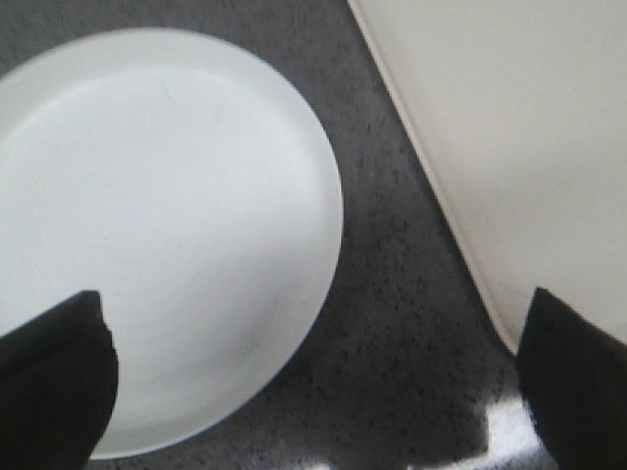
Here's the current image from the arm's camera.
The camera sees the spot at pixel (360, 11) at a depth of 25.3 centimetres.
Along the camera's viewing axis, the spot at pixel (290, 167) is 23.9 centimetres out.
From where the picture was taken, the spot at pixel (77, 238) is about 24.2 centimetres away.
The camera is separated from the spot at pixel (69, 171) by 25.1 centimetres.
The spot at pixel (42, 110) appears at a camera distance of 25.4 centimetres.
